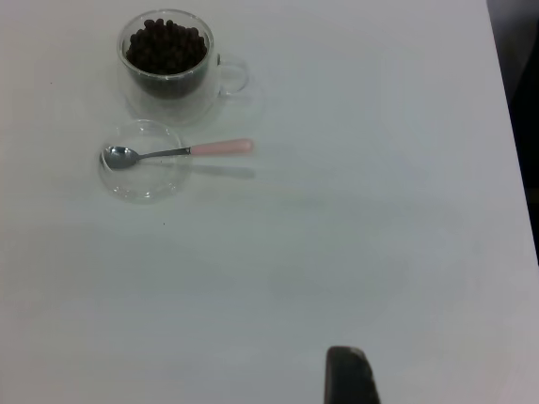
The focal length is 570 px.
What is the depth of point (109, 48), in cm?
62.8
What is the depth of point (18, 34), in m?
0.634
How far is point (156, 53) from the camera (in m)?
0.530
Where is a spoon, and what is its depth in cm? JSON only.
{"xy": [119, 157], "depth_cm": 55.5}
